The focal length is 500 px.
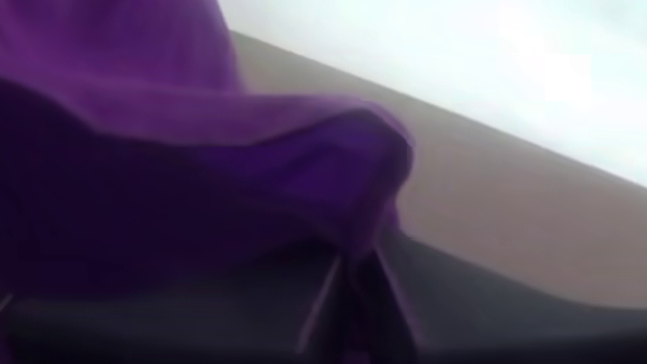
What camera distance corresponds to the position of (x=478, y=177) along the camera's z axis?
0.42 metres

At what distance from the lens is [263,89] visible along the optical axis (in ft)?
1.72

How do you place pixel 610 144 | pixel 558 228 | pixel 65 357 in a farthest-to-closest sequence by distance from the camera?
pixel 610 144 > pixel 558 228 > pixel 65 357

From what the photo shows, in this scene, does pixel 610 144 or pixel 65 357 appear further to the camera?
pixel 610 144

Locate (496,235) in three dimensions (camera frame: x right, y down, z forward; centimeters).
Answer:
(13.8, 4.6, 38.2)

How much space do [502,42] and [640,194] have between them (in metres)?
0.26

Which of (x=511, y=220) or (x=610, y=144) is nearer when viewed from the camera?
(x=511, y=220)

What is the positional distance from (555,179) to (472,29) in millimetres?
247

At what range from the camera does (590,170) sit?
401mm

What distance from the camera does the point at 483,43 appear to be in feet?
1.86

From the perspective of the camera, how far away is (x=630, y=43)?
449 millimetres

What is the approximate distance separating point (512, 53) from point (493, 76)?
41 mm

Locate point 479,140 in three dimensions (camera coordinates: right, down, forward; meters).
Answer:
(0.145, -0.037, 0.445)

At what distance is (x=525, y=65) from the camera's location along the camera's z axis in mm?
544

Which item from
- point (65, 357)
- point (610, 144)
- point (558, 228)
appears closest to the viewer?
point (65, 357)

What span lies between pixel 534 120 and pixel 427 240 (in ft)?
0.94

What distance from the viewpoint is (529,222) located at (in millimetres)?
384

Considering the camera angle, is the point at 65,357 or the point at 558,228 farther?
the point at 558,228

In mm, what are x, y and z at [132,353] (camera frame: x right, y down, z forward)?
(-17, 16, 40)

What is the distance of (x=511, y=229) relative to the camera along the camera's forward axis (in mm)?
383

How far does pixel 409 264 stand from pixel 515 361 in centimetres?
3.6

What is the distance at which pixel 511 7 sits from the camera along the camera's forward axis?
514 millimetres

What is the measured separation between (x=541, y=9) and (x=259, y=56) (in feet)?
1.08
